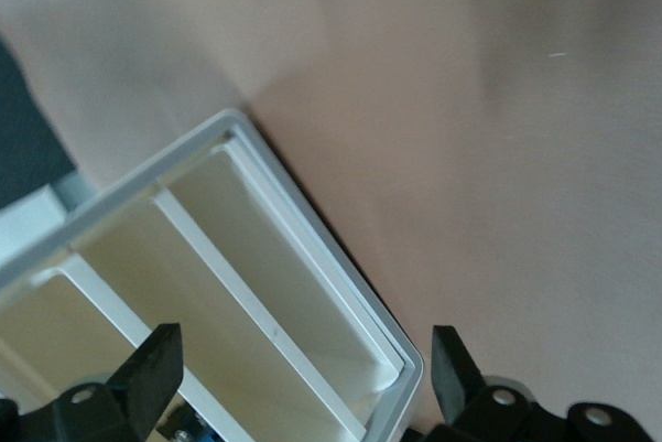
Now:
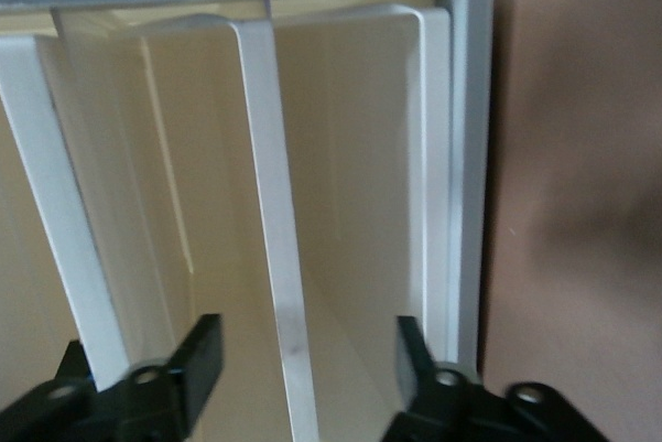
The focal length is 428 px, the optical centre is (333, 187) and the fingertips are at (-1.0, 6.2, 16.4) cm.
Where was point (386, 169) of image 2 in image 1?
[257, 226]
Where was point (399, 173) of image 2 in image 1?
[265, 222]
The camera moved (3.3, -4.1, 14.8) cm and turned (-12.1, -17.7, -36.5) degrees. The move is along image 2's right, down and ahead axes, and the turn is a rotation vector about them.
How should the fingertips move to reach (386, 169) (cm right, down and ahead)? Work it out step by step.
Same point in image 1: (257, 226)
Lens distortion: small
With the camera's turn undone = (257, 226) rotated by (12.1, 17.7, 36.5) degrees = (402, 129)
Parallax in y = 129 - 169 = -40 px
Pixels from centre = 129 - 187 = -58 px
Depth = (focal length * move down - pixels from centre * move ahead) / parallax = (428 * (-4.1) - (-58) * 14.8) / (-40) = (-1754.8 - (-858.4)) / (-40) = -896.4 / (-40) = 22.4 cm
Right of the camera = (x - centre x) * depth / focal length = (386 - 333) * 22.4 / 428 = 2.8 cm
Down from the camera = (y - centre y) * depth / focal length = (169 - 187) * 22.4 / 428 = -0.9 cm
Offset = (right, down, depth) - fingertips = (2.8, -0.9, 22.4) - (-1.0, 6.2, 16.4) = (3.8, -7.1, 6.0) cm
Between the fingers? no
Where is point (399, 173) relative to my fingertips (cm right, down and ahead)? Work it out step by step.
Same point in image 1: (265, 222)
Lens distortion: small
With the camera's turn undone = (265, 222) rotated by (12.1, 17.7, 36.5) degrees = (411, 130)
Parallax in y = 130 - 173 = -43 px
Pixels from centre = 130 - 187 = -57 px
Depth = (focal length * move down - pixels from centre * move ahead) / parallax = (428 * (-4.1) - (-57) * 14.8) / (-43) = (-1754.8 - (-843.6)) / (-43) = -911.2 / (-43) = 21.2 cm
Right of the camera = (x - centre x) * depth / focal length = (399 - 333) * 21.2 / 428 = 3.3 cm
Down from the camera = (y - centre y) * depth / focal length = (173 - 187) * 21.2 / 428 = -0.7 cm
Offset = (right, down, depth) - fingertips = (3.3, -0.7, 21.2) - (-1.0, 6.2, 16.4) = (4.3, -6.9, 4.8) cm
Between the fingers? no
